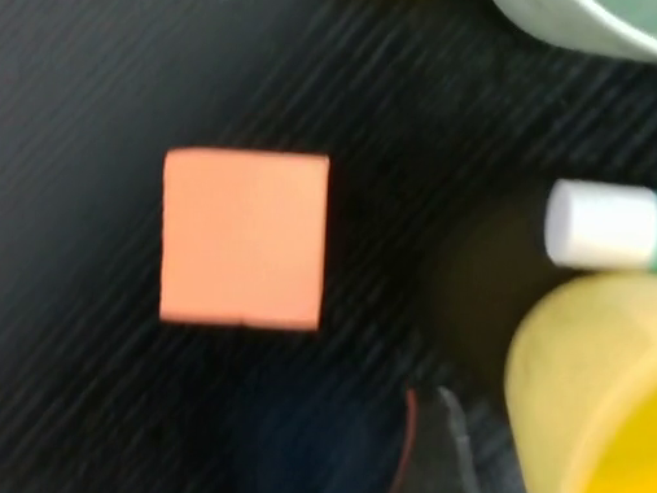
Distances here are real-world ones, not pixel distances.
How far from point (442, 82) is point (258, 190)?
7.5cm

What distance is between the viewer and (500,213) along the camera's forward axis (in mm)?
224

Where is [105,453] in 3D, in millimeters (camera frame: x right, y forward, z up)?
(-65, 233, -61)

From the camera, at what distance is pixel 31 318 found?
232 mm

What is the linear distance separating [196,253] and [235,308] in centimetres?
1.5

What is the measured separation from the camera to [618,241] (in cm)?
20.1

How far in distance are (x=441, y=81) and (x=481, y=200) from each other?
0.036 m

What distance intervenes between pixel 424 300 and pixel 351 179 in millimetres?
40

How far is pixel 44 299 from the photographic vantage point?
23.2 centimetres

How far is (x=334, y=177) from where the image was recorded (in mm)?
224

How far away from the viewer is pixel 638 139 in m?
0.222

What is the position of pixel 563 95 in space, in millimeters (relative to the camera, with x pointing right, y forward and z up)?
(66, 223, 43)

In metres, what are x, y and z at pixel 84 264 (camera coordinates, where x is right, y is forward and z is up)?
(-0.071, 0.230, -0.005)

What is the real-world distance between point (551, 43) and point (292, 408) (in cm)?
12.4

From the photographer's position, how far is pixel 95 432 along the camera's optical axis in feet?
0.762

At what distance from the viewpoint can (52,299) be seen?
0.231 m

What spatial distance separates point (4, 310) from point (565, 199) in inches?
6.37

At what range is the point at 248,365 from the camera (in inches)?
9.03
